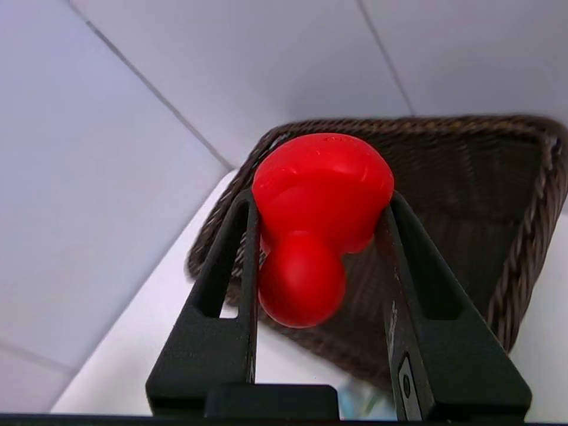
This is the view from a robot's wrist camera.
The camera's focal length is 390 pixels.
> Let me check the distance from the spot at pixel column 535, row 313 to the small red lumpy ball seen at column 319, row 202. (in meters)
about 0.274 metres
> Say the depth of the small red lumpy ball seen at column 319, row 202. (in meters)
about 0.113 metres
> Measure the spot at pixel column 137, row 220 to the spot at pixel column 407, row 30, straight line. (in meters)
about 0.442 metres
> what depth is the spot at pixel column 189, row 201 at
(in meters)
about 0.600 metres
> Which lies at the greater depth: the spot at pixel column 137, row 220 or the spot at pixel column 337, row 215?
the spot at pixel column 137, row 220
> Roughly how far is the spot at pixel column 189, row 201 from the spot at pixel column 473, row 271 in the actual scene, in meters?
about 0.417 metres
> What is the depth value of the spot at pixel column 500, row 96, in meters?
about 0.261 metres
